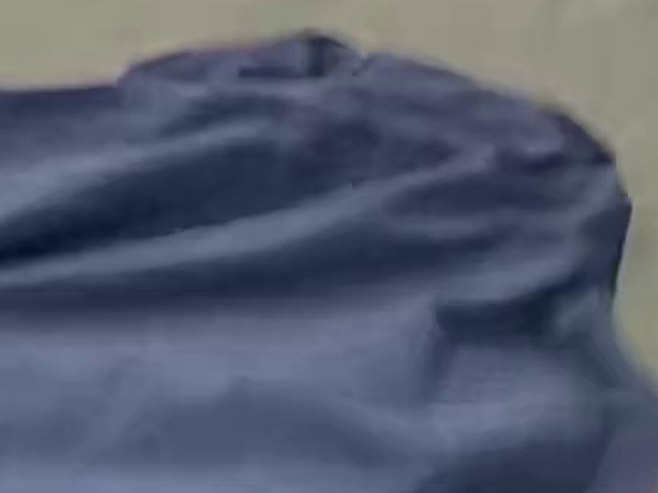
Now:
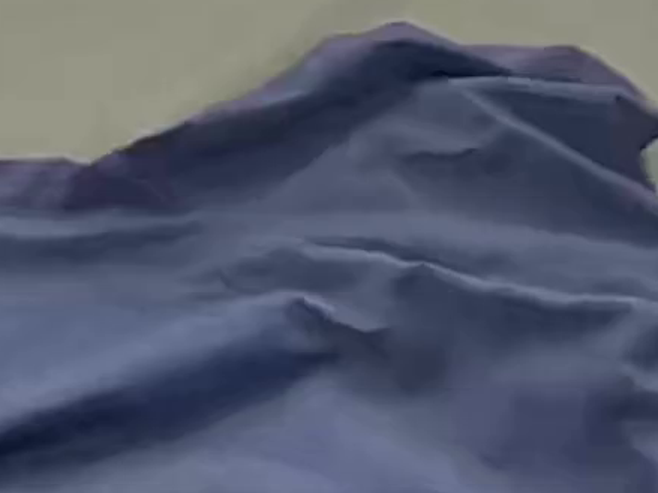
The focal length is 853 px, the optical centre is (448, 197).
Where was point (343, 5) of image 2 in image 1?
[244, 26]
